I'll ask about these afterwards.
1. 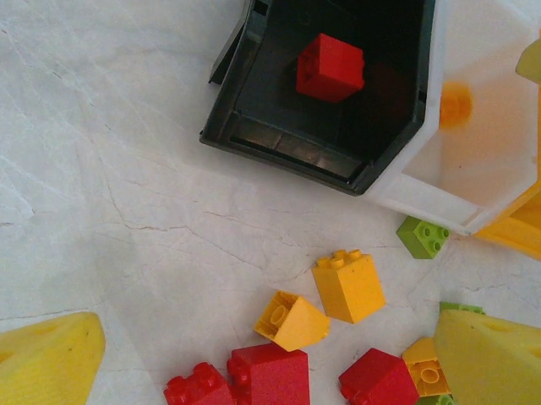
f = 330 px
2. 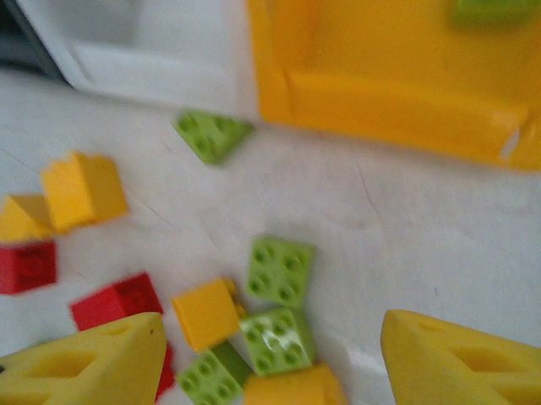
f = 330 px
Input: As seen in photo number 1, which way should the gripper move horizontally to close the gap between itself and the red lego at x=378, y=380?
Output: right
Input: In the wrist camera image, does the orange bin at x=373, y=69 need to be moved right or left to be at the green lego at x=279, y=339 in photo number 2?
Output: left
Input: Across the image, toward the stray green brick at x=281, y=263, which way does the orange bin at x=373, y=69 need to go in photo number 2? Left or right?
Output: left
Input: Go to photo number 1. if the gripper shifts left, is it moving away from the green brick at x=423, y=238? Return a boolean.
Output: True
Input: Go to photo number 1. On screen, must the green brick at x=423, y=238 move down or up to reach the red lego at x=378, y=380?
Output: down
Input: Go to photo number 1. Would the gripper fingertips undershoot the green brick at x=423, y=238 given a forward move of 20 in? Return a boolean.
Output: False
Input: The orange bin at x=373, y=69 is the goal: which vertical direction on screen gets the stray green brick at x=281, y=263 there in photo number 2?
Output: up
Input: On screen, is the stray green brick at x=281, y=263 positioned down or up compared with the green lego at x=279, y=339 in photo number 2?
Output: up
